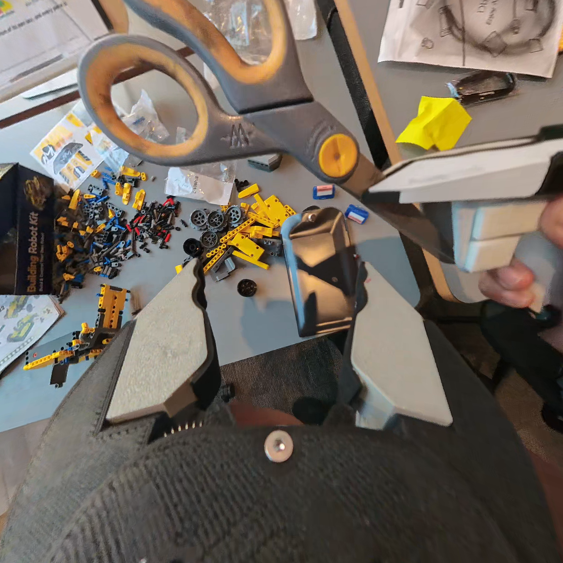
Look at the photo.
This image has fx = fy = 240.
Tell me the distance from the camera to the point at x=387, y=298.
Approx. 98 mm.
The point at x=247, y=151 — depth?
Approx. 105 mm.
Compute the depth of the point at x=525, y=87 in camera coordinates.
Approx. 316 mm.
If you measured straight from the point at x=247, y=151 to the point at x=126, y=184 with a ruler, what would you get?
Approx. 453 mm.
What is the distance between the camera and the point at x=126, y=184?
Approx. 443 mm.
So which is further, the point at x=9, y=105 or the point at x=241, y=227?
The point at x=9, y=105.
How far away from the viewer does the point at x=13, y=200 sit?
Approx. 399 mm.
